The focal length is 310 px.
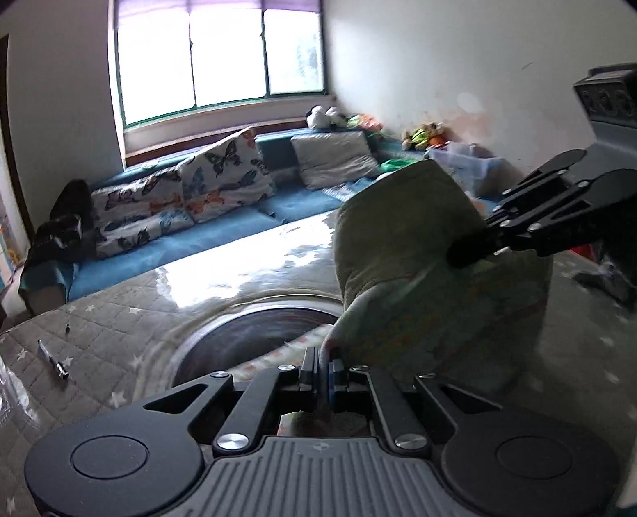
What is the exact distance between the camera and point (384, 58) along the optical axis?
7.145ft

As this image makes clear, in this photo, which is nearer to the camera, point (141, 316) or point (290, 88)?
point (141, 316)

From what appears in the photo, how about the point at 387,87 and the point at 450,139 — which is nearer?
the point at 450,139

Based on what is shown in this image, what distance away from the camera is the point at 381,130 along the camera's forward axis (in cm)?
251.5

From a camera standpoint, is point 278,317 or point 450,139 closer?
point 278,317

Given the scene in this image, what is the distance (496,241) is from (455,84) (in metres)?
2.18

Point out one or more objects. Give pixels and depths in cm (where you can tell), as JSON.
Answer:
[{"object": "pen", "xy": [54, 361]}, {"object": "table", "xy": [115, 333], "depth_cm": 36.1}, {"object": "round inset", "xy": [259, 325], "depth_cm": 37.0}, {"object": "garment", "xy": [407, 255], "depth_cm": 17.9}]

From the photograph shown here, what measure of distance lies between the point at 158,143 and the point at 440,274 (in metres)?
2.65

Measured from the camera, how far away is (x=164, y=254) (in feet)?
4.29

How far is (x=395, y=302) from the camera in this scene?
16.2 cm

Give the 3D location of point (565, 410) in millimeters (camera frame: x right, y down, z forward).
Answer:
(249, 147, 203)

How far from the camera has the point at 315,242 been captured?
55.7 centimetres

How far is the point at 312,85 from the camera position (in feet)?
9.40

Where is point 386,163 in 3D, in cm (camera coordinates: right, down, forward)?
(48.4, -69.4, 210.2)

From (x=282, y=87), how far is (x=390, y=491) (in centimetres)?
322.9

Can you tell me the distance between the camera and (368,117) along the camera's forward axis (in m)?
2.50

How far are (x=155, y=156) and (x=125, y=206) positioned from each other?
0.58 m

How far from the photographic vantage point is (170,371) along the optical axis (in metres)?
0.30
